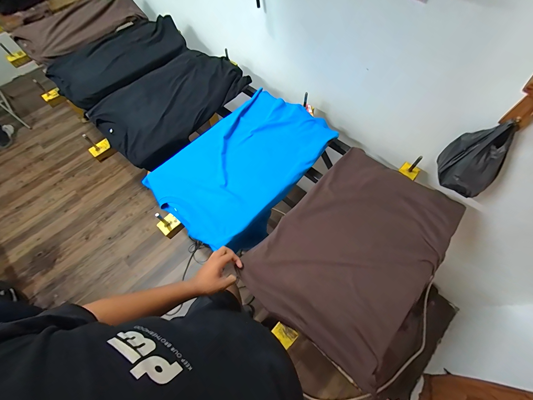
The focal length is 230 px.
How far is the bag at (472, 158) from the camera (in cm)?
67.5
